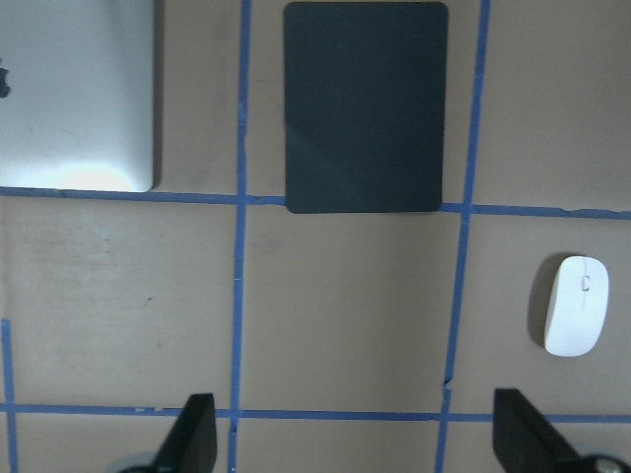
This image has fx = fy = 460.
Lateral offset, tool tip to the white mouse at <577, 309>? Roughly is fine. -> 266 millimetres right
How far forward of the tool tip is the white mouse at <577, 309>, along the tool axis? Roughly is fine. -> roughly 328 millimetres
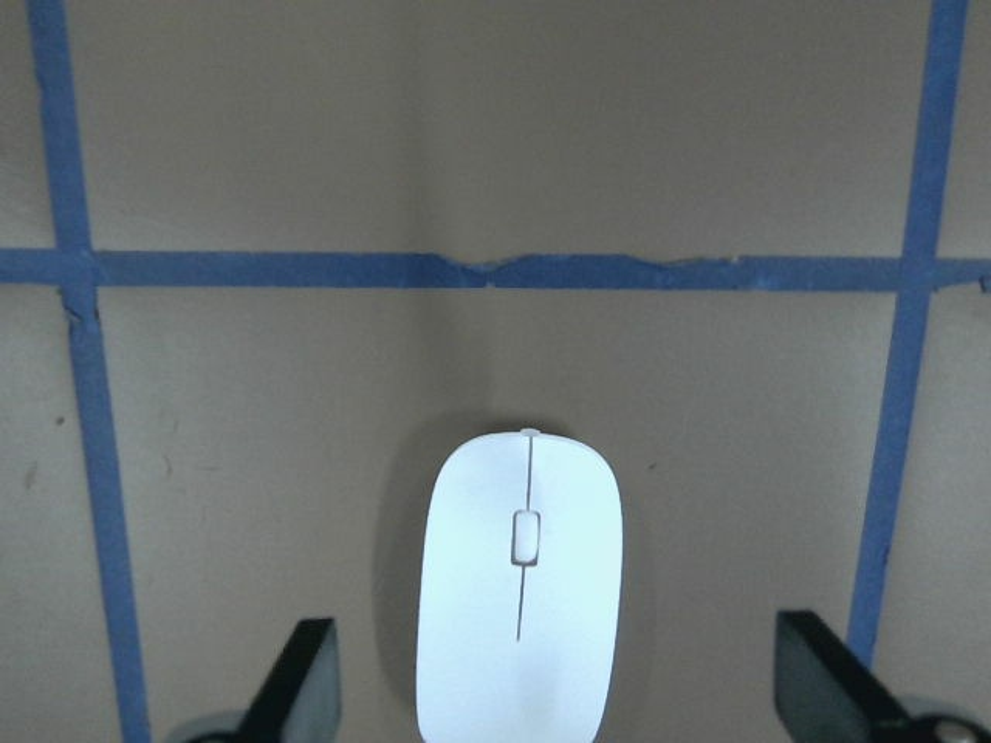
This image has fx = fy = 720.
Lateral offset, tool tip to the white mouse at <524, 519>? Roughly is fine. -> 5 millimetres left
How far forward of the tool tip is the white mouse at <524, 519>, along the tool axis? Roughly is fine. -> roughly 38 millimetres
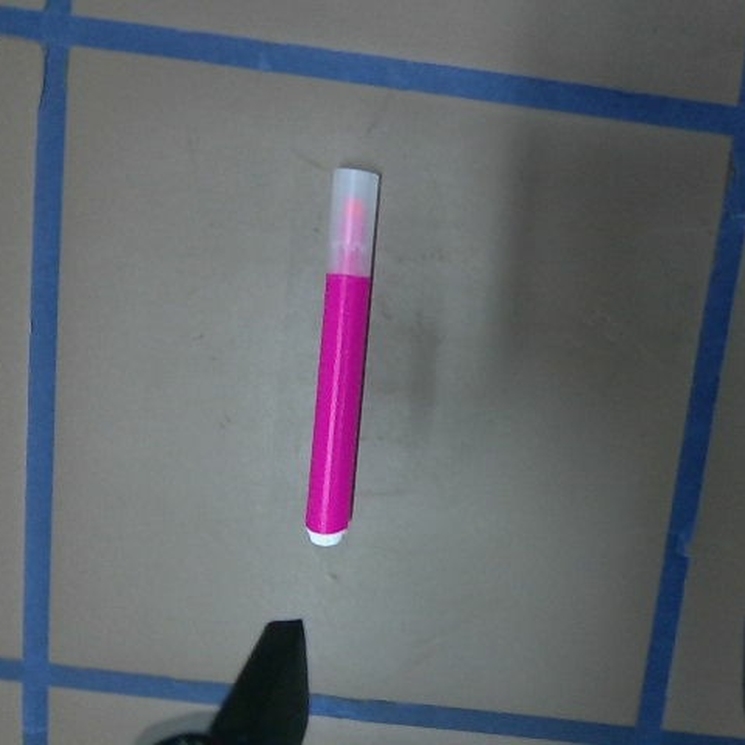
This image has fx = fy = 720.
Lateral offset, tool tip to the magenta pen at <356, 187>? Roughly is fine. -> 51 millimetres left
How far forward of the tool tip is the magenta pen at <356, 187>, along the tool axis? Roughly is fine. -> roughly 101 millimetres
